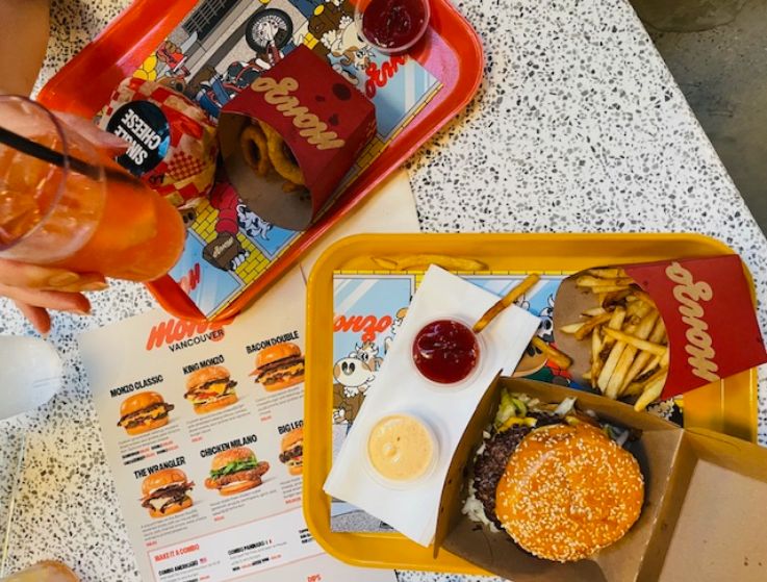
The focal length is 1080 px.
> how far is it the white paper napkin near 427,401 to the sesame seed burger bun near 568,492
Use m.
About 0.140m
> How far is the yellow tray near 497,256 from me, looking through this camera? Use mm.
About 918mm
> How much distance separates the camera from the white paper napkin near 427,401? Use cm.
About 90.3cm
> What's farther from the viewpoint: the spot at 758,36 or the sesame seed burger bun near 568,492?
The spot at 758,36
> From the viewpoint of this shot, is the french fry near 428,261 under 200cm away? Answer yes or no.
Yes
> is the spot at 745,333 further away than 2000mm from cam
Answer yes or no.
No
